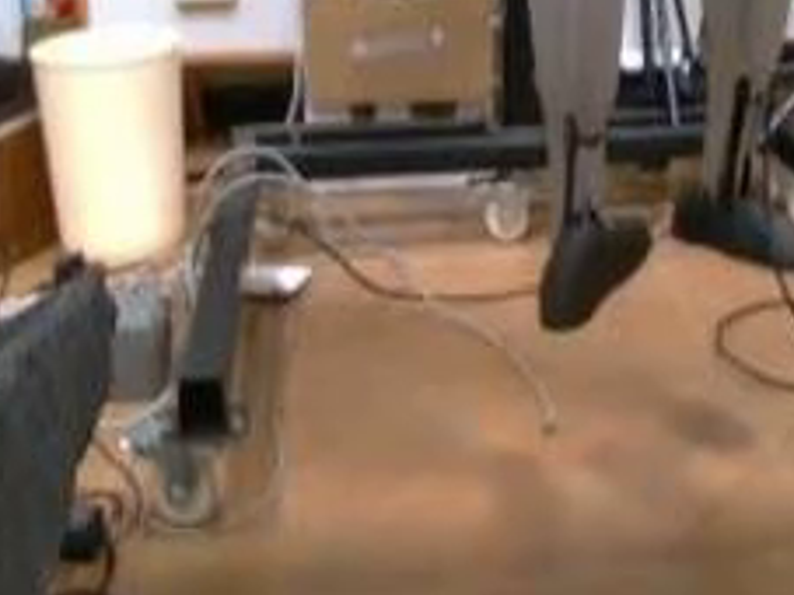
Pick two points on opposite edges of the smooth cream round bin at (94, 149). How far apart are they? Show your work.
True span ~ 21.4 cm
Edge pixels: (46, 157), (181, 135)
Span in pixels = sqrt((181 - 46)**2 + (157 - 135)**2) = 137 px
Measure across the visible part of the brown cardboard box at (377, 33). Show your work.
True span ~ 34.9 cm
Edge pixels: (306, 33), (494, 33)
Span in pixels = 494 - 306 = 188 px
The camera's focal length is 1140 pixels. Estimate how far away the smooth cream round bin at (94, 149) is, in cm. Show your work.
Distance = focal length * true span / span in pixels = 1140 * 21.4 / 137 = 178.1 cm
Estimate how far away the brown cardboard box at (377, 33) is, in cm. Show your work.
Distance = focal length * true span / span in pixels = 1140 * 34.9 / 188 = 211.6 cm
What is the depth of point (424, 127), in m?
2.008
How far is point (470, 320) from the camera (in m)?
1.707
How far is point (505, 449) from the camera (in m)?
1.396
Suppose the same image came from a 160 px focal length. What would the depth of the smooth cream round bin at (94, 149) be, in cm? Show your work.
Distance = focal length * true span / span in pixels = 160 * 21.4 / 137 = 25.0 cm
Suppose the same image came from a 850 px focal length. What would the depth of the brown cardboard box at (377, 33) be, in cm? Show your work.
Distance = focal length * true span / span in pixels = 850 * 34.9 / 188 = 157.8 cm
